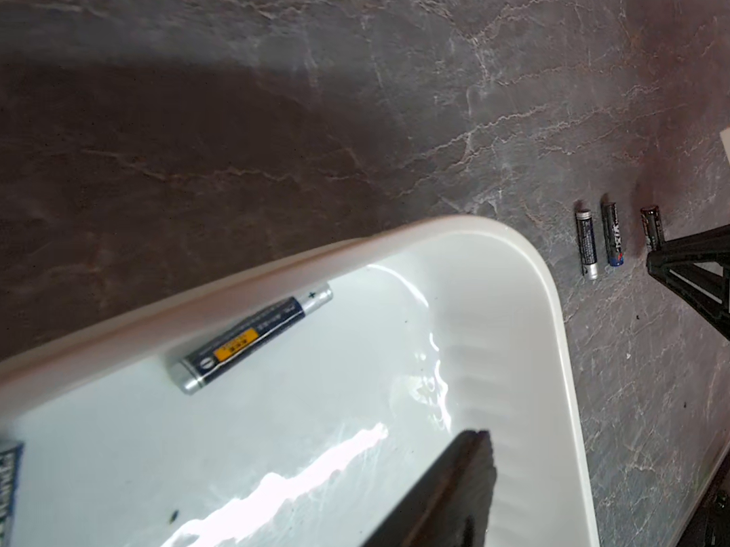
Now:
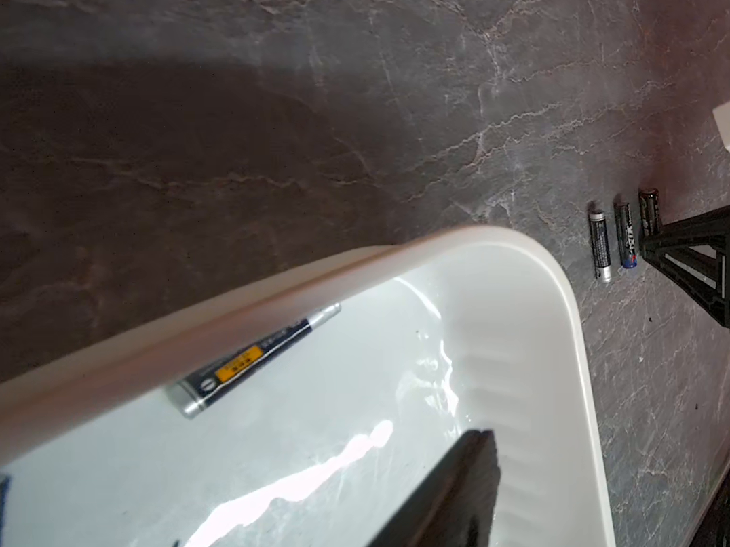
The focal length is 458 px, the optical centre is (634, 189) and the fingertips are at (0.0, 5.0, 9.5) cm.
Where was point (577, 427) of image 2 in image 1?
[559, 418]
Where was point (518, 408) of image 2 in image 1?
[503, 397]
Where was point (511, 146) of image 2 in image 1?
[498, 146]
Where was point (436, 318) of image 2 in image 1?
[424, 308]
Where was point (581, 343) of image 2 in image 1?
[562, 335]
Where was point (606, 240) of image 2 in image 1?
[592, 238]
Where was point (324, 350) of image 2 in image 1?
[316, 335]
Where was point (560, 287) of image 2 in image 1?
[542, 277]
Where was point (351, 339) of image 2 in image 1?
[342, 327]
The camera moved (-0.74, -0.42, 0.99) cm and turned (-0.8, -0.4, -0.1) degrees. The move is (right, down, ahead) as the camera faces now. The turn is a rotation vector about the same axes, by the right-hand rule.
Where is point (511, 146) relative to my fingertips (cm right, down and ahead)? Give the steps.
Match in image 1: (498, 146)
Lens distortion: small, but non-square pixels can throw off triangulation
Estimated depth ≈ 22.7 cm
Right of the camera = (x − centre x) × depth / focal length = (511 − 634) × 22.7 / 458 = -6.1 cm
Down from the camera = (y − centre y) × depth / focal length = (146 − 189) × 22.7 / 458 = -2.1 cm
From the fingertips = (right, down, depth) − fingertips = (-6.1, -2.1, 22.7) − (0.0, 5.0, 9.5) = (-6.1, -7.1, 13.2) cm
Would closing now pinch that exact spot? no
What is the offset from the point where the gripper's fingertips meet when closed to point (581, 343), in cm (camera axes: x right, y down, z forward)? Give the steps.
Match in image 1: (562, 335)
Lens distortion: small
With the camera's turn undone = (562, 335) rotated by (0.8, 0.4, 0.1) degrees = (565, 328)
Disparity in x = 565 − 581 = -16 px
Pixels from centre = 565 − 634 = -69 px
Depth = (focal length × move right − pixels from centre × move ahead) / disparity = (458 × (-0.74) − (-69) × 0.99) / (-16) = (-338.92 − (-68.31)) / (-16) = -270.61 / (-16) = 16.9 cm
Right of the camera ≈ -2.0 cm
Down from the camera ≈ 5.3 cm
From the fingertips = (right, down, depth) − fingertips = (-2.0, 5.3, 16.9) − (0.0, 5.0, 9.5) = (-2.0, 0.3, 7.4) cm
Would closing now pinch that exact spot? no
